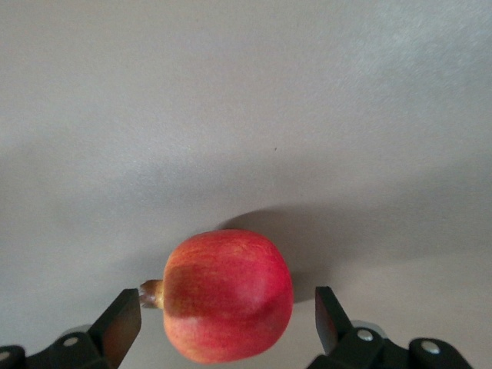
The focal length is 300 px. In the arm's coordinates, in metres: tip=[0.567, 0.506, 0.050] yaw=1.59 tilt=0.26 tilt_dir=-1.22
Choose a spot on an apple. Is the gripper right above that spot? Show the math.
Apple: pixel (226, 297)
Where the gripper would land: (228, 294)
Offset right in the image ≈ 0.004 m
Offset up in the image ≈ 0.007 m
Image right, in the arm's axes = (cos(yaw), sin(yaw)) = (cos(1.59), sin(1.59)) = (-0.019, 1.000)
Image up, in the arm's axes = (-sin(yaw), cos(yaw)) = (-1.000, -0.019)
Move = offset right · image right + offset up · image up = 0.004 · (-0.019, 1.000) + 0.007 · (-1.000, -0.019) = (-0.007, 0.004) m
Target = tip + move = (0.567, 0.506) + (-0.007, 0.004) = (0.560, 0.510) m
Distance to move = √((-0.007)² + 0.004²) = 0.008 m
Lined up (within 0.02 m)? 0.008 < 0.02, so yes
